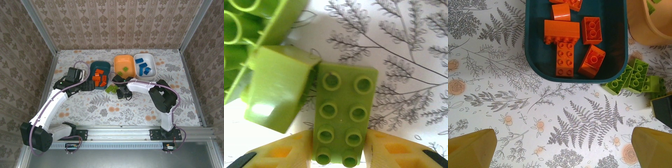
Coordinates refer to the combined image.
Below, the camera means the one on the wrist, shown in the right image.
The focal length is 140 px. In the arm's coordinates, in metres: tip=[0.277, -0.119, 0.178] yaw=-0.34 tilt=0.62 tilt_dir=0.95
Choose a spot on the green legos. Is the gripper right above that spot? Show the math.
Green legos: pixel (633, 78)
Spot straight below the gripper: (546, 115)
Offset right in the picture ≈ 0.174 m
Offset up in the picture ≈ 0.068 m
Picture right, in the arm's axes = (cos(yaw), sin(yaw)) = (cos(-0.34), sin(-0.34)) = (0.943, -0.333)
Picture up, in the arm's axes = (-sin(yaw), cos(yaw)) = (0.333, 0.943)
Move = offset right × picture right + offset up × picture up = 0.174 × (0.943, -0.333) + 0.068 × (0.333, 0.943) = (0.187, 0.006) m
Goal = tip + move = (0.277, -0.119) + (0.187, 0.006) = (0.464, -0.113) m
Distance to move = √(0.187² + 0.006²) = 0.187 m
Lined up (within 0.02 m)? 0.187 ≥ 0.02, so no
